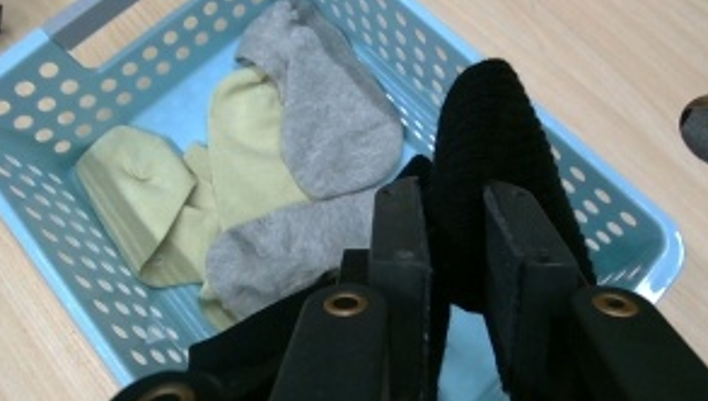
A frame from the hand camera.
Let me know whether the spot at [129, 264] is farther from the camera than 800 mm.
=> no
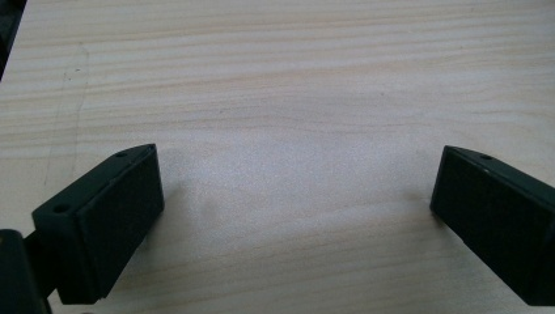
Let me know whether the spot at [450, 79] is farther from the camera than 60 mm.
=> yes
